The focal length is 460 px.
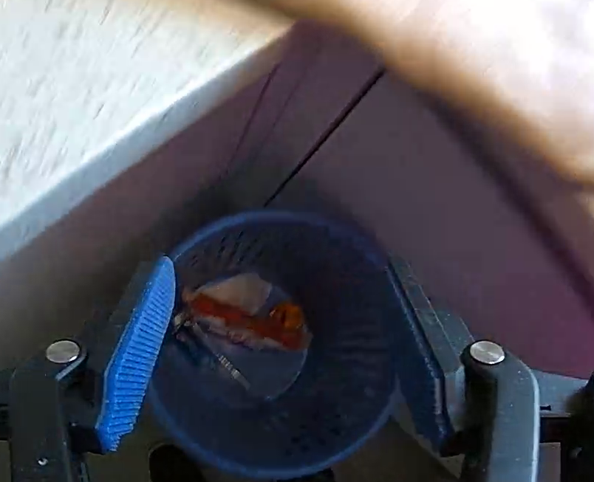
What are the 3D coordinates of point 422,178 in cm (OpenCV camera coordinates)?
(9.3, -4.4, 32.7)

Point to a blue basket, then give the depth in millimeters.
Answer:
(343, 428), 428 millimeters

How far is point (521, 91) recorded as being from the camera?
7.00 inches

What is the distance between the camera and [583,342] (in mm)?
305

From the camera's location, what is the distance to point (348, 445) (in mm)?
389

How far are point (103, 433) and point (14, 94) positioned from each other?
12.2 centimetres

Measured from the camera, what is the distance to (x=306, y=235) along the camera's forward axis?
45.7 cm

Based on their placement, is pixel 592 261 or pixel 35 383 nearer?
pixel 35 383

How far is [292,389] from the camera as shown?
610 mm

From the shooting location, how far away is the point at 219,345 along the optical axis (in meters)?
0.61

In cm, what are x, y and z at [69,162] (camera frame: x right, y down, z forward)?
(-7.4, -2.3, 13.4)

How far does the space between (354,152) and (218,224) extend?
13.4cm

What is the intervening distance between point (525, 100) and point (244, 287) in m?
0.51

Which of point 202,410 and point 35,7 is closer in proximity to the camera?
point 35,7

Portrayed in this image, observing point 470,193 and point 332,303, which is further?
point 332,303

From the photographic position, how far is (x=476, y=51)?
0.566 feet

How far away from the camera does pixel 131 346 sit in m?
0.09

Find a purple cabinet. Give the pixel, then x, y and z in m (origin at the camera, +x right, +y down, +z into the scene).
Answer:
(453,214), at (0.117, -0.017, 0.327)

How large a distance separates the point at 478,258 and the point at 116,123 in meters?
0.29
